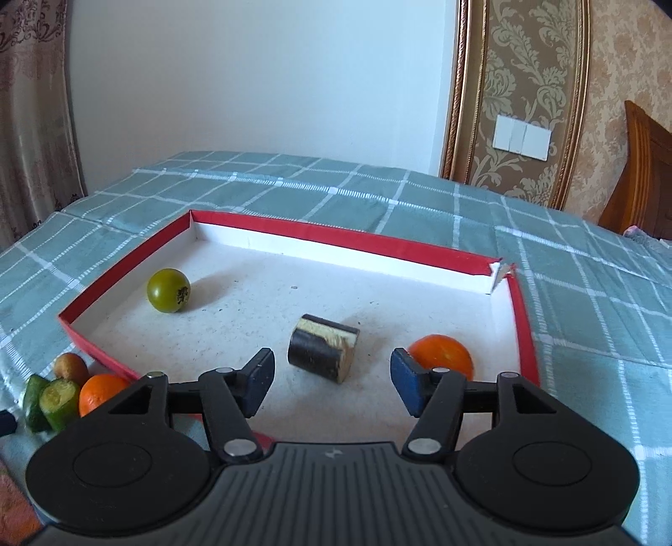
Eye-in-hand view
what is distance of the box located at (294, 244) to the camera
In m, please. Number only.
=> 0.289
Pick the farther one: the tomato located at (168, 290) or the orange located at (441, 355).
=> tomato
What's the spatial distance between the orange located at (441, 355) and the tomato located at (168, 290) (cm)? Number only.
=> 18.9
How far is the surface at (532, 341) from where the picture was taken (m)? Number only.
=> 0.170
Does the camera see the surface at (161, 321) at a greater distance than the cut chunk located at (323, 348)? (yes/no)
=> Yes
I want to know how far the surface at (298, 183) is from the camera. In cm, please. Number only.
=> 46.5
